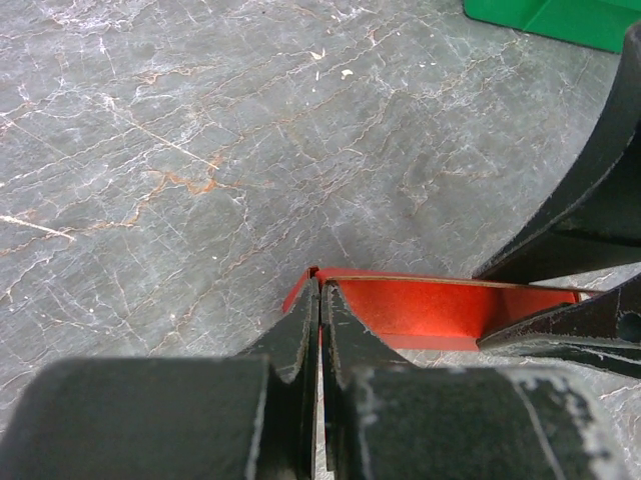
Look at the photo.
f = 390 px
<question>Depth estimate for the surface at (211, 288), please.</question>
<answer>8.8 inches.</answer>
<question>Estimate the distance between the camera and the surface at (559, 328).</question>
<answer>5.1 inches.</answer>
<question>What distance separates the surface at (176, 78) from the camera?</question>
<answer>10.1 inches.</answer>
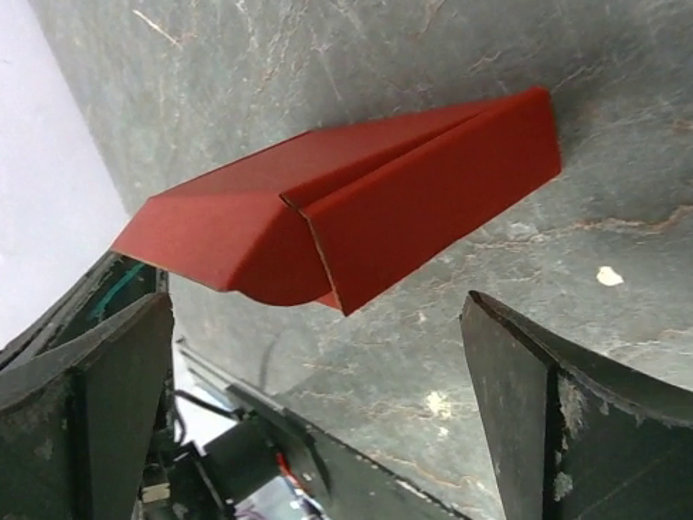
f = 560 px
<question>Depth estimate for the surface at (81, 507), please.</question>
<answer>3.7 inches.</answer>
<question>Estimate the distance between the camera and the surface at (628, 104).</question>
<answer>5.2 inches.</answer>
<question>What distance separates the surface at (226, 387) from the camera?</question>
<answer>24.5 inches.</answer>
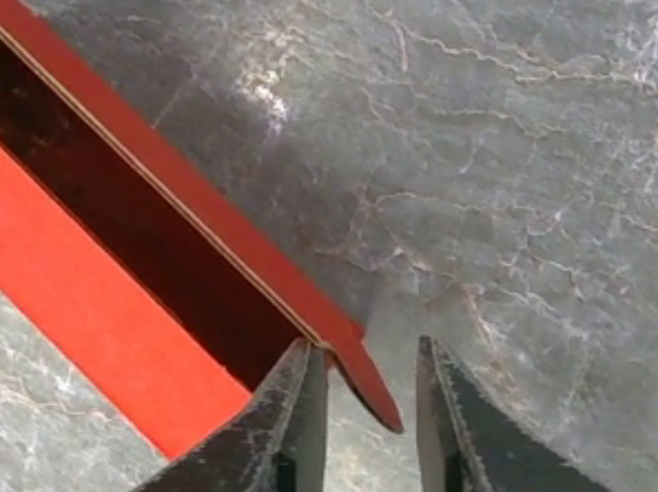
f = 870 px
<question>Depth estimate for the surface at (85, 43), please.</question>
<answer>9.8 inches.</answer>
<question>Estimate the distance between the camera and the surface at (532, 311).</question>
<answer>9.0 inches.</answer>
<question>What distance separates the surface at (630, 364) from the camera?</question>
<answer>8.9 inches.</answer>
